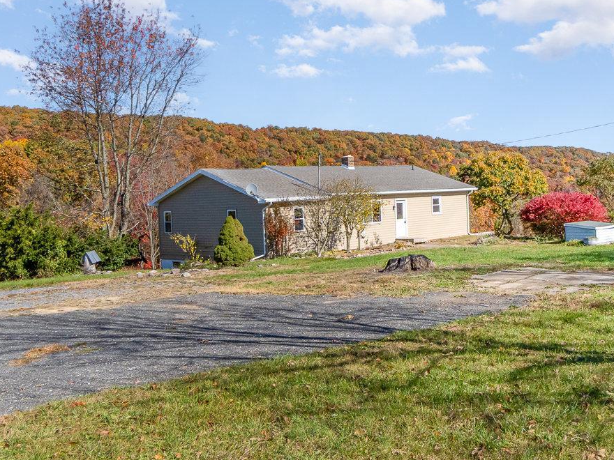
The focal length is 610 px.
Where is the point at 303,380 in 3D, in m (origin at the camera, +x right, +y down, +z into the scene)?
(-0.02, 1.33, 5.46)

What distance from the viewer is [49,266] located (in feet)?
56.7

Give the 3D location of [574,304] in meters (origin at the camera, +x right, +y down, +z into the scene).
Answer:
(3.62, 0.99, 8.14)

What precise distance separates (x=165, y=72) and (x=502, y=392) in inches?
776

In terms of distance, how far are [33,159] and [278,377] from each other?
2704 centimetres

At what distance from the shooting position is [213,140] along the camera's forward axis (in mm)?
45177

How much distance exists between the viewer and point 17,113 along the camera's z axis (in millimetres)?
40708

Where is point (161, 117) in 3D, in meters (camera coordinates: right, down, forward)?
(-5.35, -4.21, 22.68)

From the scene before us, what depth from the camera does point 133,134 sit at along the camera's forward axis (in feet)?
74.4

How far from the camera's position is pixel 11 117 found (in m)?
38.9

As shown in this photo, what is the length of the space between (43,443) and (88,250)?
1528 centimetres

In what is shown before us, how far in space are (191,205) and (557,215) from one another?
14.6m

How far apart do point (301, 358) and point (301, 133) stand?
160ft

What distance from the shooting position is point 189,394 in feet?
17.5

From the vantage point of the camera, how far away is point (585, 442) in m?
3.72

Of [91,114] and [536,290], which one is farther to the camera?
[91,114]

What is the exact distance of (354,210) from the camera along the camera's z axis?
836 inches

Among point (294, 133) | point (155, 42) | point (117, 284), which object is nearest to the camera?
point (117, 284)

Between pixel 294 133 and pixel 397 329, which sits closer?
pixel 397 329

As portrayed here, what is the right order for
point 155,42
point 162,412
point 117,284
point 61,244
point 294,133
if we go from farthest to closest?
point 294,133
point 155,42
point 61,244
point 117,284
point 162,412

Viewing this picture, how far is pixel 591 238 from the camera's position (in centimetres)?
1801

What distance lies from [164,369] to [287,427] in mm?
2366

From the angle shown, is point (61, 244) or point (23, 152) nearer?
point (61, 244)
